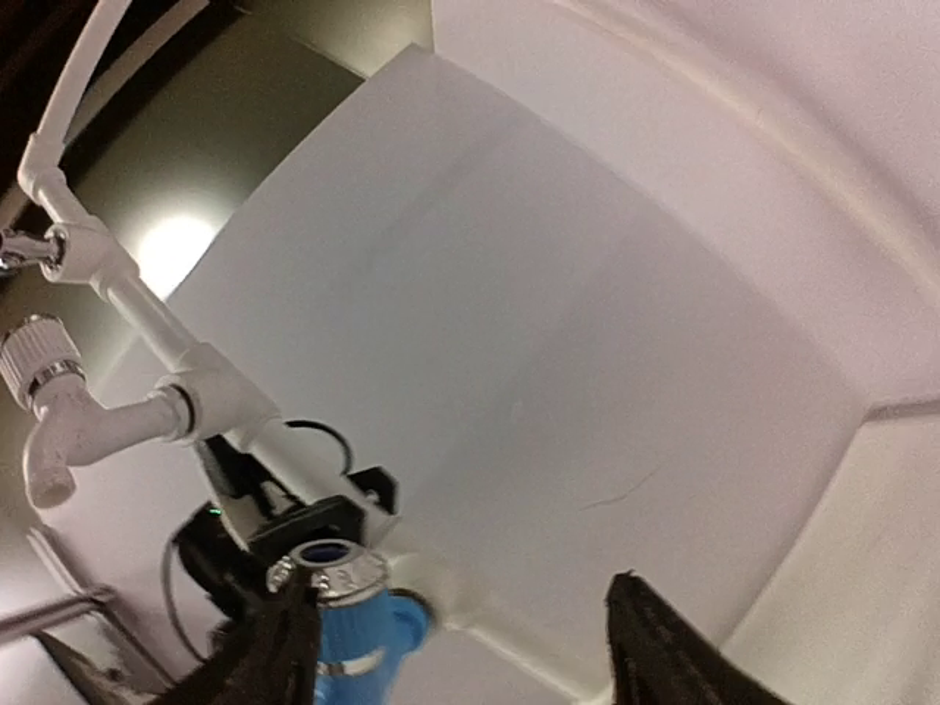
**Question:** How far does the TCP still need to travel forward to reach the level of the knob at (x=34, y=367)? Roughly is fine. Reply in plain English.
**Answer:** Only counting the approach direction, the knob at (x=34, y=367) is forward of the fingertip plane by 8 cm.

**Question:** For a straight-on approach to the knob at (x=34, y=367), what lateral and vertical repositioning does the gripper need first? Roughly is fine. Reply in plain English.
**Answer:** Aiming the tool tip at the knob at (x=34, y=367) without moving forward requires 18 cm left and 1 cm up.

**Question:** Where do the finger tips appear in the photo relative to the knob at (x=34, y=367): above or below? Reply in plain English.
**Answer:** In the photo, the finger tips are below the knob at (x=34, y=367).

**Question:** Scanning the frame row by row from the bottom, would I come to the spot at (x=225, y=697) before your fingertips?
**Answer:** Yes.

